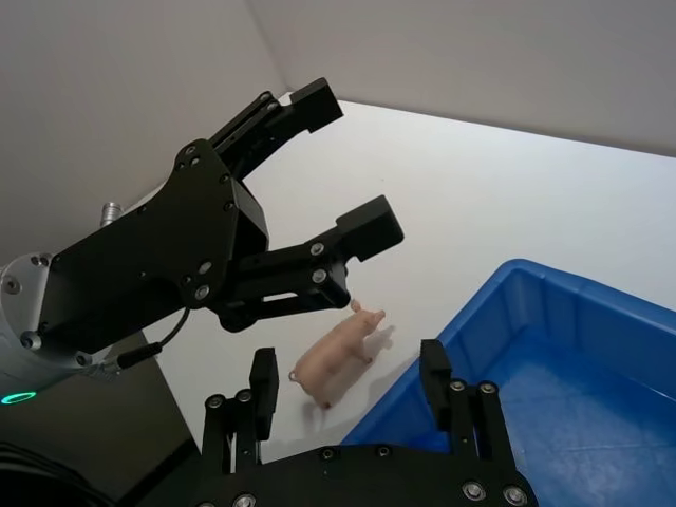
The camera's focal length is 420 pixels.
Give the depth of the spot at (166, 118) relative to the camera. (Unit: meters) About 0.787m.
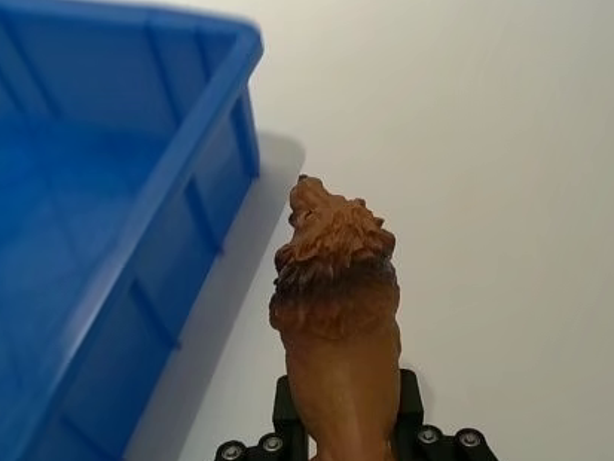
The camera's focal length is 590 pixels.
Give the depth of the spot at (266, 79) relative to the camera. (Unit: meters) About 0.338m.
